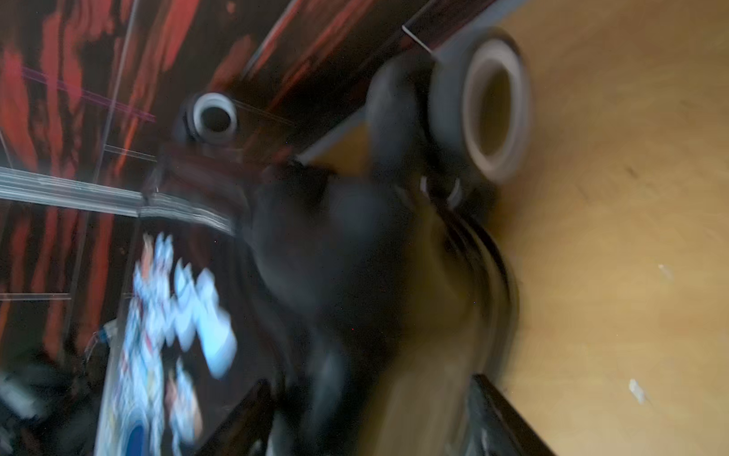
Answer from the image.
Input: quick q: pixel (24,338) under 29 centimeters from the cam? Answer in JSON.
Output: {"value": false}
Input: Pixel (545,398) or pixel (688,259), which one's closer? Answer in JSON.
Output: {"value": "pixel (688,259)"}
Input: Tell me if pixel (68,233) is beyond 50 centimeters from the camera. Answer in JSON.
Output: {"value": true}
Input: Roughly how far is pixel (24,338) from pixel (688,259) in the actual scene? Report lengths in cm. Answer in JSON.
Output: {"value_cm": 90.4}
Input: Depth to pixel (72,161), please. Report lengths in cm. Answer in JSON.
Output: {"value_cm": 54.3}
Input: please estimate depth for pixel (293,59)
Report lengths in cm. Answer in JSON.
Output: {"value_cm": 36.3}
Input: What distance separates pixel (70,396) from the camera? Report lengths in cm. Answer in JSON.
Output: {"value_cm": 37.0}
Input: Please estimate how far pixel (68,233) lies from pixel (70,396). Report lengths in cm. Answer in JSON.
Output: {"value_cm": 38.1}
